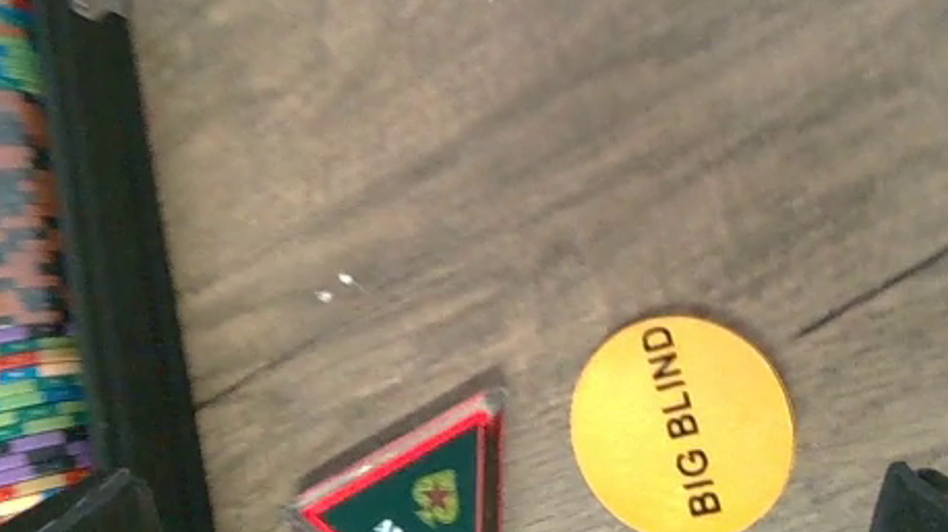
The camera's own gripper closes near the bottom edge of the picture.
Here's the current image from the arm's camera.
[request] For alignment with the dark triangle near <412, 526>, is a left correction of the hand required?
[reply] yes
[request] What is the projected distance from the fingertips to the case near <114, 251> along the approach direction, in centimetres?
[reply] 12.8 cm
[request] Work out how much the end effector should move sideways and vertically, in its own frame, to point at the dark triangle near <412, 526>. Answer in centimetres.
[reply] left by 2.4 cm and down by 7.5 cm
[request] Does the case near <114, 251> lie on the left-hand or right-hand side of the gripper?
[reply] left
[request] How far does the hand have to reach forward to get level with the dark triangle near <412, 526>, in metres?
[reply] 0.072 m
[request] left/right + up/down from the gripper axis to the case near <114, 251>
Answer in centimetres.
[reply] left by 11.1 cm and down by 3.0 cm
